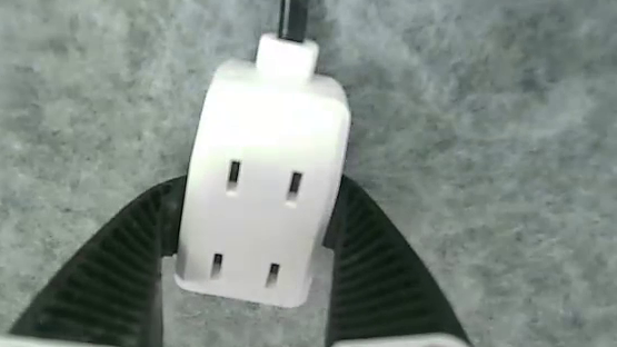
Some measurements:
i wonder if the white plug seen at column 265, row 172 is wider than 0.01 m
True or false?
True.
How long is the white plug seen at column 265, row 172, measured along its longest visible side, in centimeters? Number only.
5.8
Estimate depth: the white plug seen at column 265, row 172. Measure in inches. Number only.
3.9
